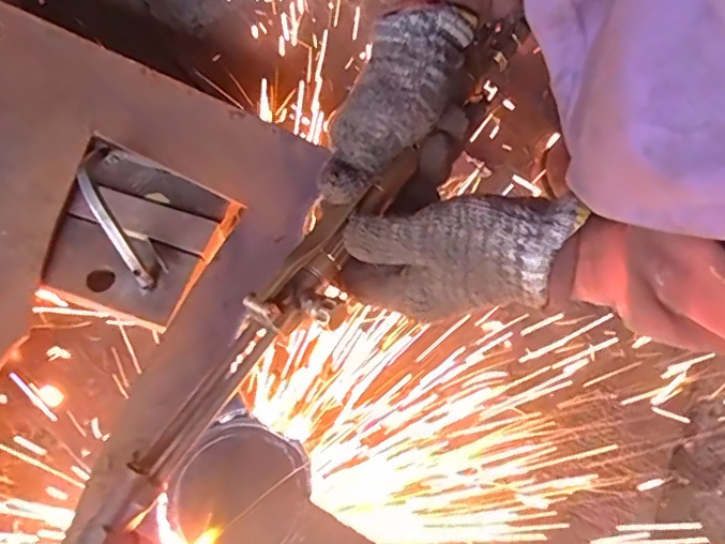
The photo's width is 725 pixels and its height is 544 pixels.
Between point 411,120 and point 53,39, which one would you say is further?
point 53,39

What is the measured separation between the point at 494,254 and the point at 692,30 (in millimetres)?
160

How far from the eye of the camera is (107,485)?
16.33 inches

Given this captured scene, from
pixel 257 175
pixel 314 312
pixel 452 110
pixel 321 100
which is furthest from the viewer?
pixel 321 100

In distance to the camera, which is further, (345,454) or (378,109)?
(345,454)

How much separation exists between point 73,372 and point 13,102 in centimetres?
22.5

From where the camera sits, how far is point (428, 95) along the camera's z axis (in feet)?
1.287

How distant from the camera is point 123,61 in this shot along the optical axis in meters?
0.517

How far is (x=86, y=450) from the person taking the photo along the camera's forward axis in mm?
470

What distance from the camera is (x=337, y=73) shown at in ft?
1.916

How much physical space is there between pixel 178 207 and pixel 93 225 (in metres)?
0.063

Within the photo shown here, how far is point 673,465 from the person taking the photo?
0.443 metres

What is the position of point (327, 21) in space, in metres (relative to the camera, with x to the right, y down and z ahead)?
(-0.034, -0.244, 0.606)

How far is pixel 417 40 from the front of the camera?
0.392m

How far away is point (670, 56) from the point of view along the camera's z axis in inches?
8.02

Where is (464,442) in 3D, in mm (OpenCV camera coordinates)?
(74, 124, 450)

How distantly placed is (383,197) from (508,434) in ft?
0.641

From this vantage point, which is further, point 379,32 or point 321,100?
point 321,100

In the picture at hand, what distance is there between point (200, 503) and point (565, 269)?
272 millimetres

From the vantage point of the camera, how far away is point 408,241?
0.358 metres

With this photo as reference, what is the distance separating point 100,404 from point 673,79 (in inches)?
17.55

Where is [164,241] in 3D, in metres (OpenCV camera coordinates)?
(-0.152, -0.023, 0.481)

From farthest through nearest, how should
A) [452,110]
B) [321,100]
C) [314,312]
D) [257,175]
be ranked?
[321,100] → [257,175] → [452,110] → [314,312]
